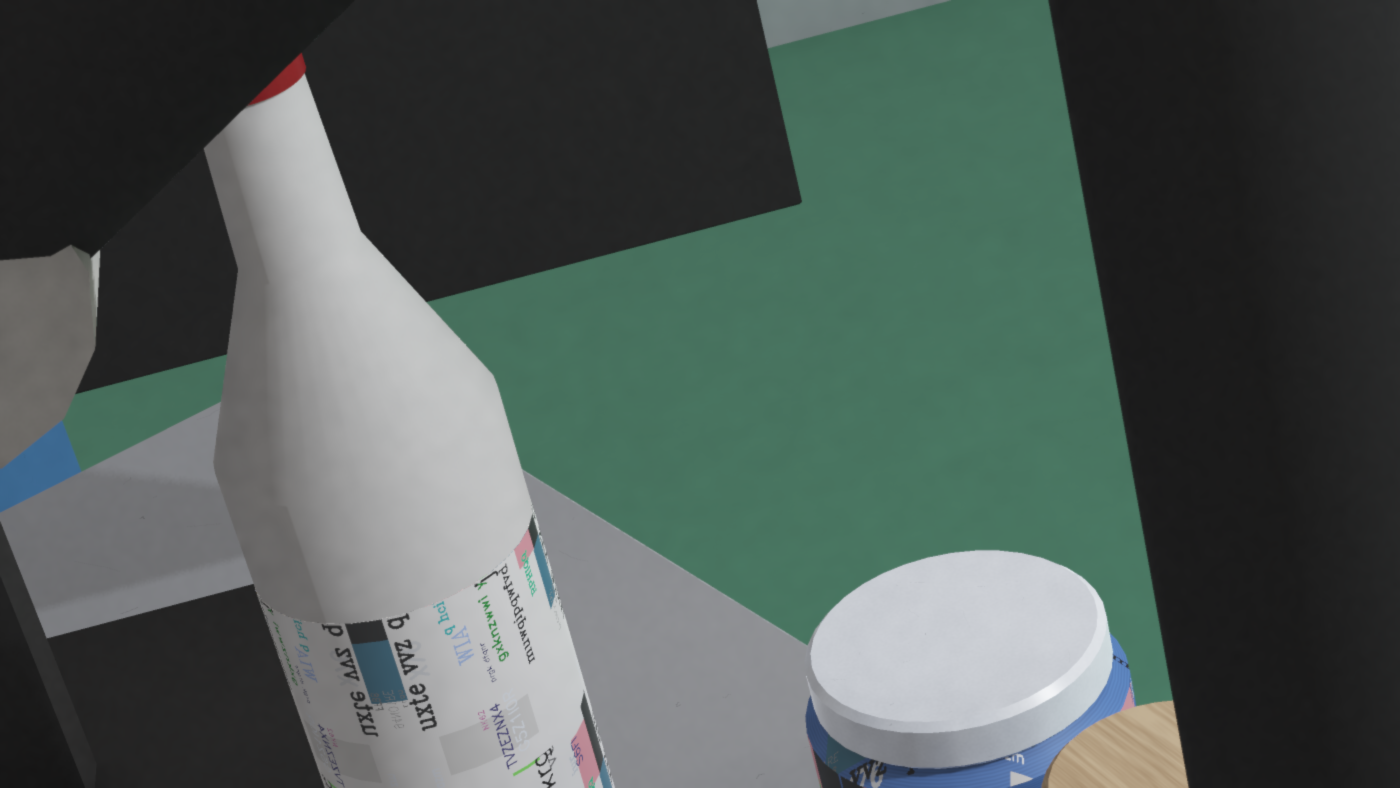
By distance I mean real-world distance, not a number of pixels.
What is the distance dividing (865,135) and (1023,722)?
239.3 centimetres

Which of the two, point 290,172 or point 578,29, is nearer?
point 290,172

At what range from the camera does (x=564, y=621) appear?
79.8 centimetres

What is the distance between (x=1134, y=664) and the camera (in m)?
2.204

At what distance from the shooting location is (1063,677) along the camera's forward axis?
748mm

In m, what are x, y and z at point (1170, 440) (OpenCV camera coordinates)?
(0.070, 0.007, 0.439)

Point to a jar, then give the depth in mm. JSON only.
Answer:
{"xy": [960, 674], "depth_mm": 758}

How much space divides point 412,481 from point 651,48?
0.683ft

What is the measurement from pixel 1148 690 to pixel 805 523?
0.401m

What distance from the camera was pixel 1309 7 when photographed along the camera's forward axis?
396mm

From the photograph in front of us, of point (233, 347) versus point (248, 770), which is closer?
point (233, 347)

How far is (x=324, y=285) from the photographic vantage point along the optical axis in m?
0.728

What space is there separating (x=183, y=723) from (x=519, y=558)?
0.263 m

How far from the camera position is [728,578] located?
2427mm

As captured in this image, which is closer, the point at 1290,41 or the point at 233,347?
the point at 1290,41

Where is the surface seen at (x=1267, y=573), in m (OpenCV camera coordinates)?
(0.085, 0.027, 0.441)

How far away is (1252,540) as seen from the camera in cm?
43.9

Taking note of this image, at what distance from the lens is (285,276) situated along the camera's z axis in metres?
0.727
